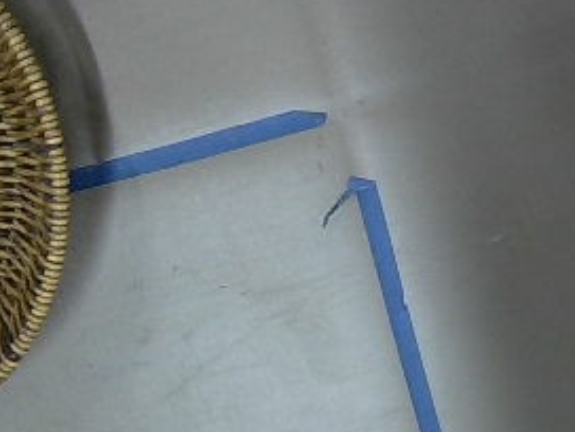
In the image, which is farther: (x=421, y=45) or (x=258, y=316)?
(x=258, y=316)

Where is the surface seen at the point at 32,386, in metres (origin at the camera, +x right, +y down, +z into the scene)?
(-0.122, 0.083, 0.494)

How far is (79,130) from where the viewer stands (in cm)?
46.4

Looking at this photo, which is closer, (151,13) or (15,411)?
(151,13)

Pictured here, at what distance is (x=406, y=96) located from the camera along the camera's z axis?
1.441ft

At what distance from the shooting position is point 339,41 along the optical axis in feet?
1.440

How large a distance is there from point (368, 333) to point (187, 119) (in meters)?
0.128

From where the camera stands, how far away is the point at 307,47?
44.2cm

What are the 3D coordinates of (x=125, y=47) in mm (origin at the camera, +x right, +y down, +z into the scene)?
(-70, -73, 454)

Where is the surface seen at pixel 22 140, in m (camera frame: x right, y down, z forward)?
(-0.115, -0.032, 0.457)

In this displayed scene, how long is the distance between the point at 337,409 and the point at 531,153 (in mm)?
153

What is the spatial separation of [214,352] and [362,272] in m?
0.082

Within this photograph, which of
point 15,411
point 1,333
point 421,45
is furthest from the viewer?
point 15,411

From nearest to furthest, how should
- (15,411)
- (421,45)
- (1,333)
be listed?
(421,45) → (1,333) → (15,411)

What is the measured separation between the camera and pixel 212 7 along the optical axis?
444mm

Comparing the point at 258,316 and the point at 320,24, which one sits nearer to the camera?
the point at 320,24

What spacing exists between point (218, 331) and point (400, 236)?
98mm

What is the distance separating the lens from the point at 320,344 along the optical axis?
46.9 centimetres

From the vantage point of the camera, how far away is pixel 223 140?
1.494 feet

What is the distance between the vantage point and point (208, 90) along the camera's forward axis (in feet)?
1.483

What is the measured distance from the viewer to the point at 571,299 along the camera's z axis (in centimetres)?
44.6

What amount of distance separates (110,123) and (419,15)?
14.6cm

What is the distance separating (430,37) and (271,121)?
80 mm
